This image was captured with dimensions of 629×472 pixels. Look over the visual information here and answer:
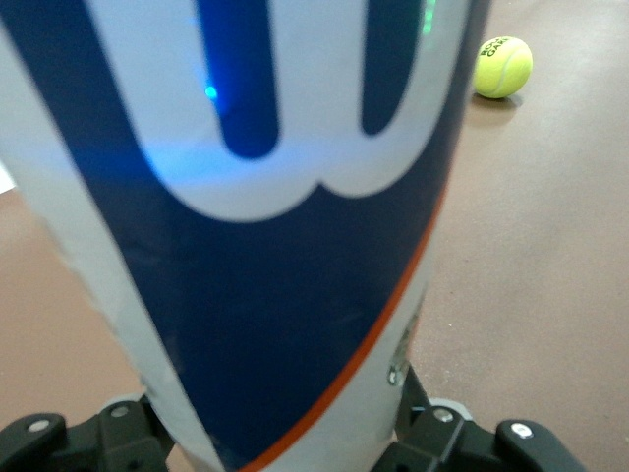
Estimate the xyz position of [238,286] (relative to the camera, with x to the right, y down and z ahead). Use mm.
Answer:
(-14, 8, 69)

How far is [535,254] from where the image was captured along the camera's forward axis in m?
0.262

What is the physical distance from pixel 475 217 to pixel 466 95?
226 mm

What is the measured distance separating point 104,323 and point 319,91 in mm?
226

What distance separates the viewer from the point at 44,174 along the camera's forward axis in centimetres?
6.3

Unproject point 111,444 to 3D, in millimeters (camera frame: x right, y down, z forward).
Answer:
(-51, 51, 93)

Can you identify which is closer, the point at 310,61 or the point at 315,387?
the point at 310,61

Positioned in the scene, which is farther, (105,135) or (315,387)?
(315,387)

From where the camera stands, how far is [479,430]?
11.0 centimetres

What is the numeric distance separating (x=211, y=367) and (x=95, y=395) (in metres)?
0.162

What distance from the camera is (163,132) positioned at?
6.3 cm

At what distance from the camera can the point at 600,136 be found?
38.5 centimetres

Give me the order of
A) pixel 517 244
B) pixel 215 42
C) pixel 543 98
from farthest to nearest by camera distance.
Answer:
pixel 543 98, pixel 517 244, pixel 215 42

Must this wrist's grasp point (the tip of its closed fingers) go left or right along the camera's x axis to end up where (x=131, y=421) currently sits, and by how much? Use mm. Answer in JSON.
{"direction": "left", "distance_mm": 42}

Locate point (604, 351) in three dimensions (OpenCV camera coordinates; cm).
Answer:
(15.5, 6.0, 20.4)

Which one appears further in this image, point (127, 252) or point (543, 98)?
point (543, 98)

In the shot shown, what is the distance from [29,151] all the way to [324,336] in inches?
2.47

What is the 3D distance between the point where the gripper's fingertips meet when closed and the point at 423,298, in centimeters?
10.2

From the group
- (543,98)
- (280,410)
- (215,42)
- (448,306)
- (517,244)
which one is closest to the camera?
(215,42)

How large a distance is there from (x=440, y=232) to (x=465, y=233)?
22mm

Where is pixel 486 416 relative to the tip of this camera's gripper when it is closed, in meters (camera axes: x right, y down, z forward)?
(0.091, 0.022, 0.017)

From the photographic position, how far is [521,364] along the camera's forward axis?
20.1 centimetres

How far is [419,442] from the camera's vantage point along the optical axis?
0.096 m

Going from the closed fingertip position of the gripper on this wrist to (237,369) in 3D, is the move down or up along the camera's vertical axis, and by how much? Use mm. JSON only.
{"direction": "up", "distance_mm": 36}

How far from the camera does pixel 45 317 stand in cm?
24.0

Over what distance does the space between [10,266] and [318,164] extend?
1.002 feet

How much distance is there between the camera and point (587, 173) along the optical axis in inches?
13.15
